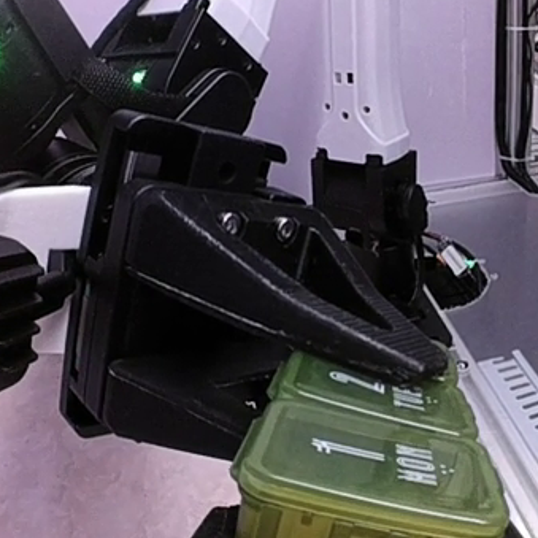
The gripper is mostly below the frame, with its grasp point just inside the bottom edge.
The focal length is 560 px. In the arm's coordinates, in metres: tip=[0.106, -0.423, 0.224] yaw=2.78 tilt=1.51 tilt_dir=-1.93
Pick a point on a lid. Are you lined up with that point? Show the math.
Lid: at (310, 457)
Going straight down, the gripper lands at: (353, 531)
Offset right in the image ≈ -0.005 m
Offset up in the image ≈ -0.002 m
Image right, in the arm's axes = (cos(yaw), sin(yaw)) = (cos(2.78), sin(2.78)) = (-0.935, 0.354)
Image up, in the arm's axes = (-sin(yaw), cos(yaw)) = (-0.354, -0.935)
Move = offset right · image right + offset up · image up = -0.005 · (-0.935, 0.354) + (-0.002) · (-0.354, -0.935) = (0.005, 0.000) m
Goal = tip + move = (0.106, -0.423) + (0.005, 0.000) = (0.111, -0.423) m
Distance to move = √(0.005² + 0.000²) = 0.005 m
Lined up (within 0.02 m)? 0.005 < 0.02, so yes
